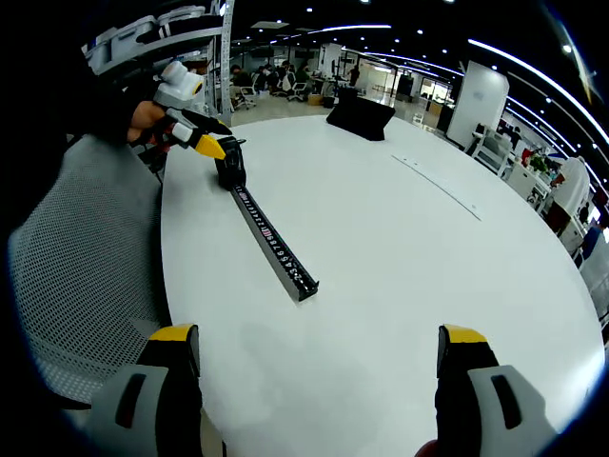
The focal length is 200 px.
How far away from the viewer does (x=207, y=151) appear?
0.271 m

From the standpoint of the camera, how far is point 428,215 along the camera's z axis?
0.339 meters

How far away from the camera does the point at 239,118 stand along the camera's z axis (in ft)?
9.664

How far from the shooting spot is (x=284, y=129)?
0.590 metres

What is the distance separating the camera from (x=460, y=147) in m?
3.585

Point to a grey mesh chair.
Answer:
[77, 258]

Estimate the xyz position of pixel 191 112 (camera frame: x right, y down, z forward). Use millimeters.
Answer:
(-215, -218, 267)

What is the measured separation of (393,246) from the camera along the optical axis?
279 millimetres

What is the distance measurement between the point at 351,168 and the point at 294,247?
0.260 metres

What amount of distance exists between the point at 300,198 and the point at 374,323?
0.742 ft

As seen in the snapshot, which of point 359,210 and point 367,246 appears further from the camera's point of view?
point 359,210

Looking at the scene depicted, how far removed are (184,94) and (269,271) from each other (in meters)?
0.303

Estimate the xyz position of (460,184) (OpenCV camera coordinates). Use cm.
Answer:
(44.1, -14.8, 46.9)

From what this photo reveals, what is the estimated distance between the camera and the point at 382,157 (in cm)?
49.9

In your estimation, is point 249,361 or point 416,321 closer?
point 249,361

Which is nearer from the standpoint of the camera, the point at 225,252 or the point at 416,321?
the point at 416,321

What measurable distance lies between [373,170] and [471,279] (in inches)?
12.23

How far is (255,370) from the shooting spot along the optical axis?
0.505 ft
